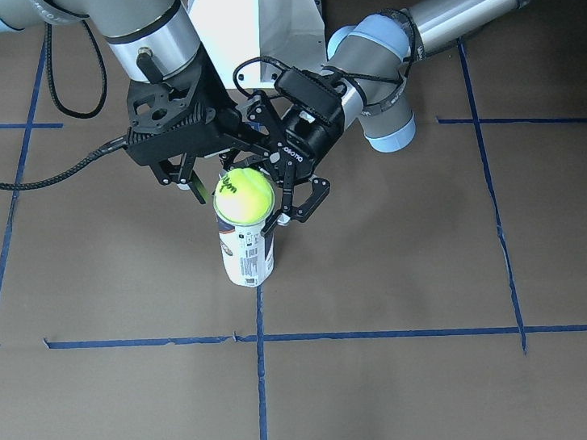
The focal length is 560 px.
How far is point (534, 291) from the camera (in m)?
0.887
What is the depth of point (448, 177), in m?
0.970
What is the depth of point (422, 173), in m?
0.968
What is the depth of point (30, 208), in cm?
90.6
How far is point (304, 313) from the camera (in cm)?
85.1
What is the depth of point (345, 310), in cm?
85.4
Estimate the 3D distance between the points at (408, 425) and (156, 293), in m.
0.422
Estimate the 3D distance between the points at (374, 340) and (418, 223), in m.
0.220
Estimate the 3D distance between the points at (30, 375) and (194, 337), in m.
0.236
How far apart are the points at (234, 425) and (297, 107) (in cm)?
44.0
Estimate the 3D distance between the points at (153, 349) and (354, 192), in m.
0.417
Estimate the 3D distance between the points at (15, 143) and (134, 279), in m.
0.340
